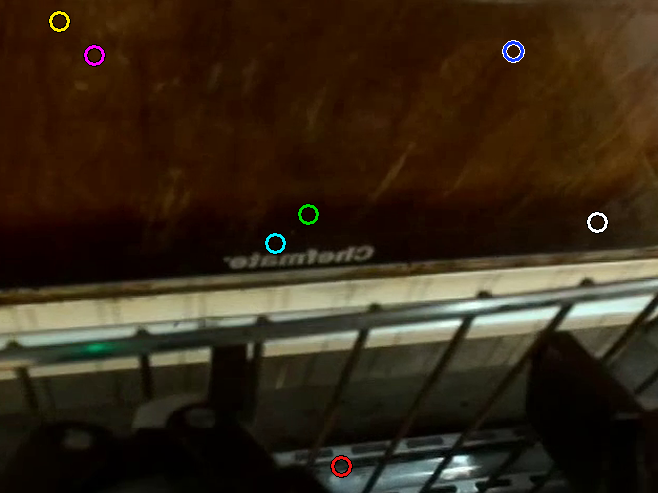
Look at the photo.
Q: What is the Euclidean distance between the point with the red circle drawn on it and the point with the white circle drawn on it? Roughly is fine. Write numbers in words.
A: One hundred forty-two millimetres
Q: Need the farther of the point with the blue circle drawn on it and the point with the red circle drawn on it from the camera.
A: The point with the red circle drawn on it
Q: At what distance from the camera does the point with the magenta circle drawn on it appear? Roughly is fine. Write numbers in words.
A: One hundred sixty-seven millimetres
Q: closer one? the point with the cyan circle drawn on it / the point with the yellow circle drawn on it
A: The point with the yellow circle drawn on it
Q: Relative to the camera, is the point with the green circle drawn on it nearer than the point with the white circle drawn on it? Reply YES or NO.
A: YES
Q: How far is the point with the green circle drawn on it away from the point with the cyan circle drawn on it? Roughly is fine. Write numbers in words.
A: Fourteen millimetres
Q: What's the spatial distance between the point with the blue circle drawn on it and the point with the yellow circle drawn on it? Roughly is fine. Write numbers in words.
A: One hundred seven millimetres
